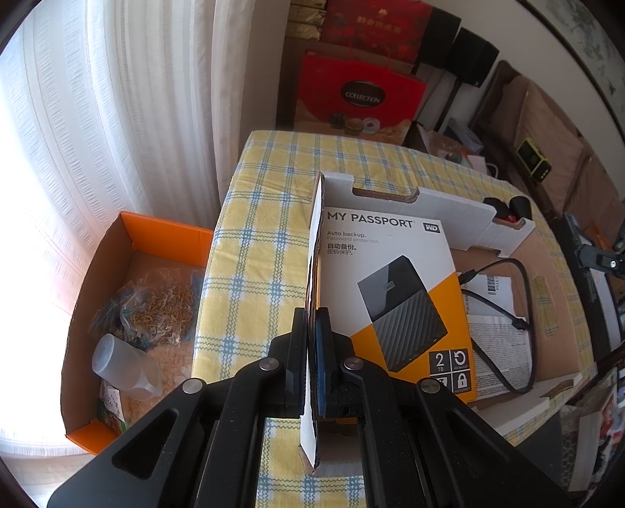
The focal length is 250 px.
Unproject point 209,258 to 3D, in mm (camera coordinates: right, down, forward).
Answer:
(-86, 3, 193)

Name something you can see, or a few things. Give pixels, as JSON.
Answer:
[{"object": "black cable", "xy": [521, 324]}]

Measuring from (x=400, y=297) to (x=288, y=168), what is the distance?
187 mm

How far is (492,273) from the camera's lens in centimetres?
21.5

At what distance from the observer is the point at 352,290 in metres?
0.142

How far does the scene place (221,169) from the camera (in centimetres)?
35.0

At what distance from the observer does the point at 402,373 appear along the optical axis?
11.6 centimetres

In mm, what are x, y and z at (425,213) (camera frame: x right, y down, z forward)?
(93, -34, 186)

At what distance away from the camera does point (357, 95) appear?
1.703 feet

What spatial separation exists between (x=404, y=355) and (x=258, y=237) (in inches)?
5.67

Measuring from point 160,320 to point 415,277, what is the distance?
289 millimetres

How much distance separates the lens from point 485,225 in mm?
196

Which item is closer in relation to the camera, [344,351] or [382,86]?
[344,351]

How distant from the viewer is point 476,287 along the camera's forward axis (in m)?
0.196

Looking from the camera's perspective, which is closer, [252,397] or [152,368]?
[252,397]

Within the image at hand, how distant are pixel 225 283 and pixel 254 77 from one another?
0.359 meters

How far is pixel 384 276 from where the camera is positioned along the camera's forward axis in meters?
0.148

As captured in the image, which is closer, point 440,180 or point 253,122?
point 440,180
